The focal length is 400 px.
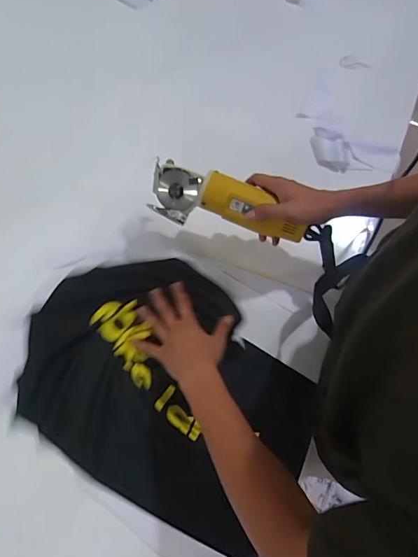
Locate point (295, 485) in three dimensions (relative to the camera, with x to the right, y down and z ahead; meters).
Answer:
(0.090, 0.216, 0.419)

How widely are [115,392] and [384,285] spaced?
0.42 meters

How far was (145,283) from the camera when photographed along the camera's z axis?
672 mm

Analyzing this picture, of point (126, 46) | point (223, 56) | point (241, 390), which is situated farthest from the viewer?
point (223, 56)

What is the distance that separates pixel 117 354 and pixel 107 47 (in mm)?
820

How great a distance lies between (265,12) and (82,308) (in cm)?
96.1

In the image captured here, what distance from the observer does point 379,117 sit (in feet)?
2.69

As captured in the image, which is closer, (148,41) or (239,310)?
(239,310)

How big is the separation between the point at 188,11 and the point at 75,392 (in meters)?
0.95

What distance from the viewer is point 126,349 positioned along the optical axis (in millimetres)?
639

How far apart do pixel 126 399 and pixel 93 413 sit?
51 mm

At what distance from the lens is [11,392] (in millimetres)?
604

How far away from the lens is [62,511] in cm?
62.9

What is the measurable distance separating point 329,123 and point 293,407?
0.55 m

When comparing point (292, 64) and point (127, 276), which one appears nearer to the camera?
point (127, 276)

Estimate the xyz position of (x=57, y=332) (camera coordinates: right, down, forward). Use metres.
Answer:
(-0.242, 0.086, 0.642)

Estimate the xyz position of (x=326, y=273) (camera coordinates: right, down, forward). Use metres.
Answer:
(0.183, -0.007, 0.616)

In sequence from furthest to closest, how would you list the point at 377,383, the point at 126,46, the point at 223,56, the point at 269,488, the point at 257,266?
1. the point at 223,56
2. the point at 126,46
3. the point at 257,266
4. the point at 269,488
5. the point at 377,383

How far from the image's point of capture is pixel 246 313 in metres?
0.67

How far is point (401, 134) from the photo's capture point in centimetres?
79.7

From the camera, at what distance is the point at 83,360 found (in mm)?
636

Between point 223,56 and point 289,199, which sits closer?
point 289,199

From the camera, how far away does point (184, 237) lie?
0.71 m
